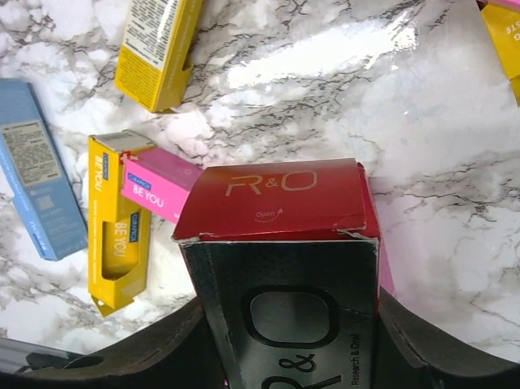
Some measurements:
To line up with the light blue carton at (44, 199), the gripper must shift left.
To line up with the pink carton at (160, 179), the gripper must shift left.
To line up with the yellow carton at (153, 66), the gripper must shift left.
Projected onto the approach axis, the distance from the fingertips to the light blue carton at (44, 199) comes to eighteen centimetres.
